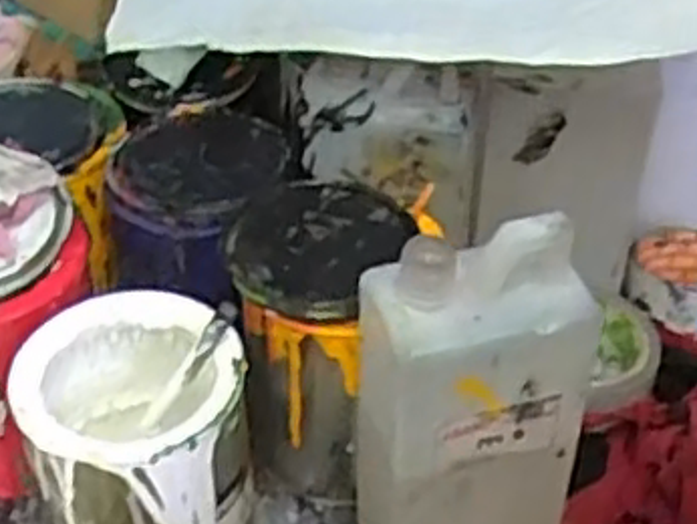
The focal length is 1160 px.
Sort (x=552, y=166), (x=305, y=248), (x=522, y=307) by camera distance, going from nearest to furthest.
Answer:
(x=522, y=307), (x=305, y=248), (x=552, y=166)

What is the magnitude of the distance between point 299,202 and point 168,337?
10.2 cm

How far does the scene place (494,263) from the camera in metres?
0.504

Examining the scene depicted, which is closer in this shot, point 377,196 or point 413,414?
point 413,414

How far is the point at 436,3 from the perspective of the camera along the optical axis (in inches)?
25.37

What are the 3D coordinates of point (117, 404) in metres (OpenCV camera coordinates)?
(-0.125, 0.077, 0.623)

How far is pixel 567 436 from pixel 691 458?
12.3 centimetres

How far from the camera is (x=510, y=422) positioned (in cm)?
53.6

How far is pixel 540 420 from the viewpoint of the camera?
1.773 ft

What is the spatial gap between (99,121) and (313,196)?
0.494 feet

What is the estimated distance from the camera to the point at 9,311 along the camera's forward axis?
1.886ft

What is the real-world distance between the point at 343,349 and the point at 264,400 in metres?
0.075

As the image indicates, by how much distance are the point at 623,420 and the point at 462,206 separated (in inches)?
6.06

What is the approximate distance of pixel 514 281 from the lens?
0.512 metres

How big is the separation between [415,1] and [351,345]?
20.0cm

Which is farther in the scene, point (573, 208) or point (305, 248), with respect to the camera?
point (573, 208)

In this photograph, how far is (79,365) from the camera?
1.978ft

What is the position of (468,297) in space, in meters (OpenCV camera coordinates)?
(0.051, 0.015, 0.501)

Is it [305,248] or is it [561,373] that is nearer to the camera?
[561,373]

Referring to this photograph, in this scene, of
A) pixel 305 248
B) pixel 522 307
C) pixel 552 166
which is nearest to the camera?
pixel 522 307

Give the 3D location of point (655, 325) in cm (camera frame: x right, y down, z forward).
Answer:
(19.1, 4.0, 73.9)

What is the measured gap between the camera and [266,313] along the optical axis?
1.895 feet

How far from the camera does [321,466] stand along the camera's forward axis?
0.648 meters
